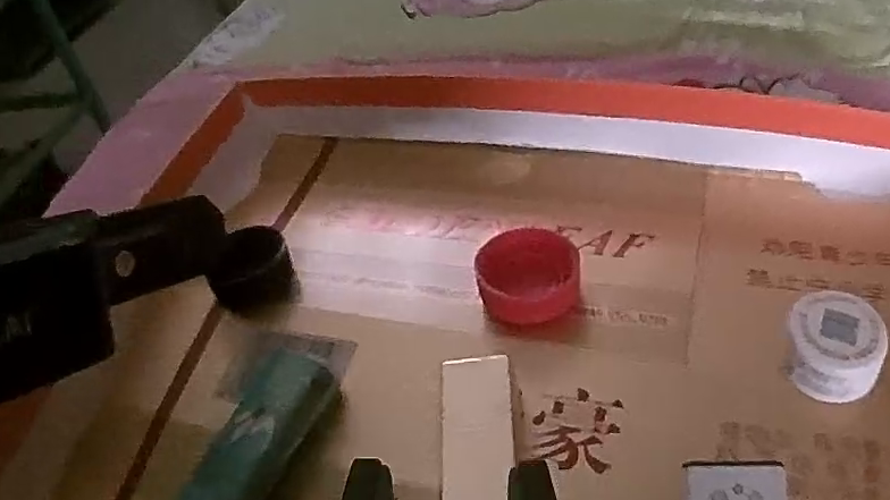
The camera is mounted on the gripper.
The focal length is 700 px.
The red cap at pixel 527,272 is roughly 2.9 centimeters across.
Going straight from the white cap at pixel 837,333 to the red cap at pixel 527,272 covers 8.8 centimeters.
Looking at the red cap at pixel 527,272 and the white cap at pixel 837,333, the one further back is the red cap.
